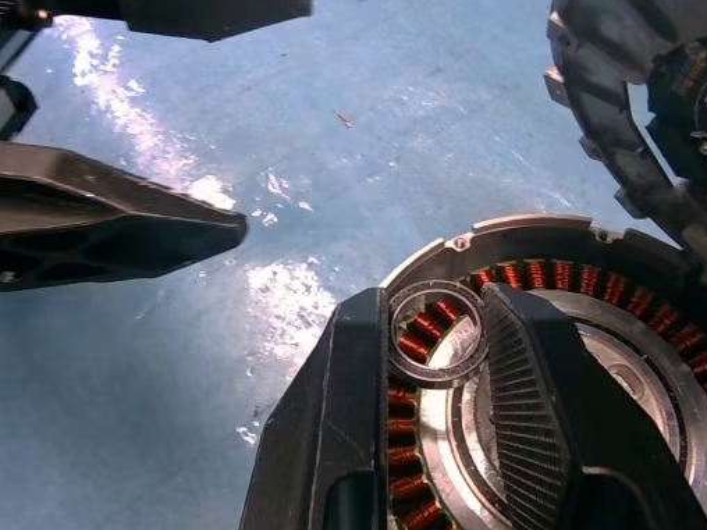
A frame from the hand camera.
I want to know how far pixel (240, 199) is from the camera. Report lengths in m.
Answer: 0.185 metres
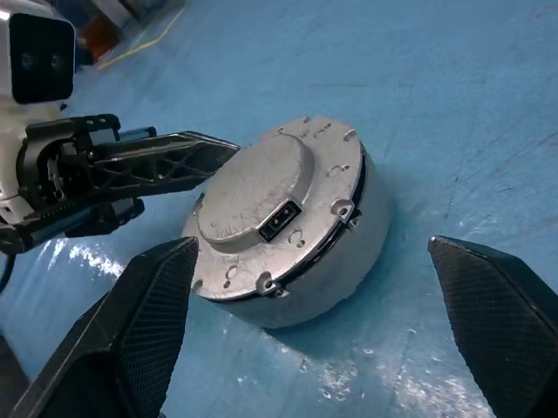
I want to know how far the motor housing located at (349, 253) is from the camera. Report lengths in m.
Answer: 0.123 metres
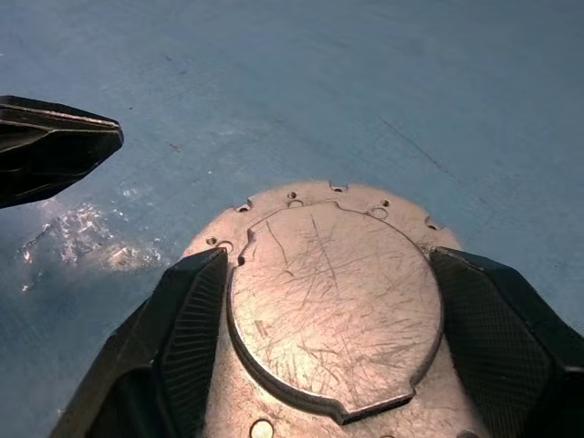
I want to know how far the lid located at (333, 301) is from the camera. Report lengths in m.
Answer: 0.092 metres
